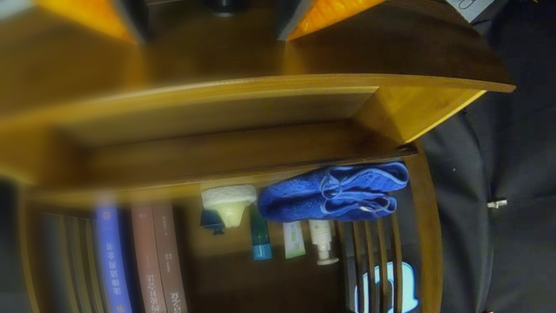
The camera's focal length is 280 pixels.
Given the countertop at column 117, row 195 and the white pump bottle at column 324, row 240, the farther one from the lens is the white pump bottle.
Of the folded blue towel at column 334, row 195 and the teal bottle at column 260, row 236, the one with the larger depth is the teal bottle.
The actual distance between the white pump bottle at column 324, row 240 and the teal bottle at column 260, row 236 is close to 5.5 in.
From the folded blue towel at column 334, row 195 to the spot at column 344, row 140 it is 6.7 in.
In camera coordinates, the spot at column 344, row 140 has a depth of 19.5 in.
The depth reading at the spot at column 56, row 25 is 4.5 in.
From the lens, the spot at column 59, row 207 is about 12.2 in away.
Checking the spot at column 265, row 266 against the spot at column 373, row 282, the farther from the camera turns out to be the spot at column 265, row 266.
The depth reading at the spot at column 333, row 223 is 25.7 in.
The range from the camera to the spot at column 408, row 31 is 6.5 in.
